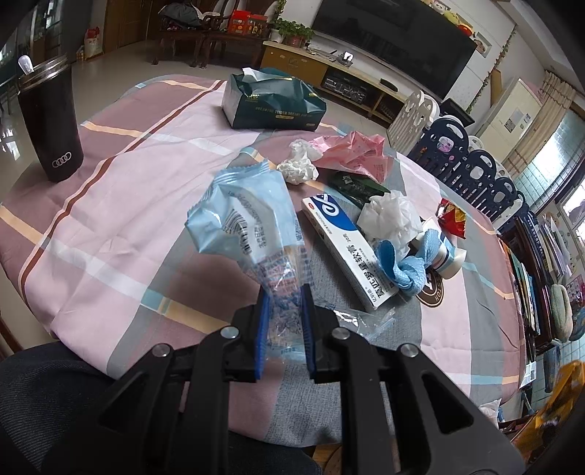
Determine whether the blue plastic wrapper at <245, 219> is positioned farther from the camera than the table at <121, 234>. No.
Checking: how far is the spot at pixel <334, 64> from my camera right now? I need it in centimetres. 161.9 centimetres.
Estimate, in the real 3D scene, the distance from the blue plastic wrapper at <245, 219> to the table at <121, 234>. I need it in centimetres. 13.4 centimetres.
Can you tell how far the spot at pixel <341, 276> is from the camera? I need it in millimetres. 222 millimetres.
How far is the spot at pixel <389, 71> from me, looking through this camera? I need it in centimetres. 179.1 centimetres.
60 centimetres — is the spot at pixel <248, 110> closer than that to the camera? Yes.
